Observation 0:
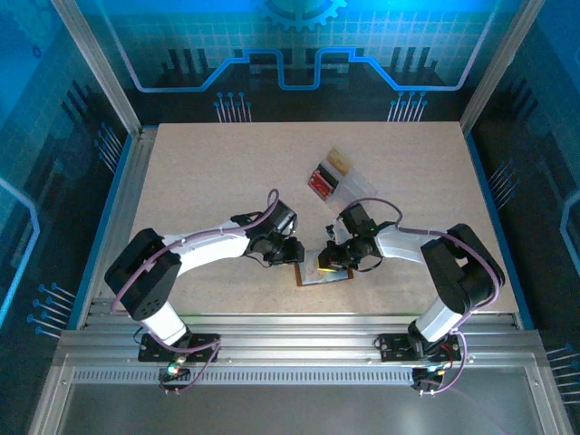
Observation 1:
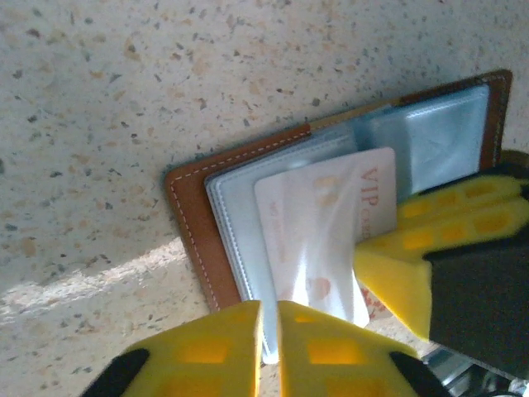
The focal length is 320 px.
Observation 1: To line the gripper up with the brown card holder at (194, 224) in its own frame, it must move 1.3 cm up.
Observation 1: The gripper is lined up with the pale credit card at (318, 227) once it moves 1.9 cm right and 0.5 cm up.
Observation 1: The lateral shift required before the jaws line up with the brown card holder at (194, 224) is 2.6 cm left.
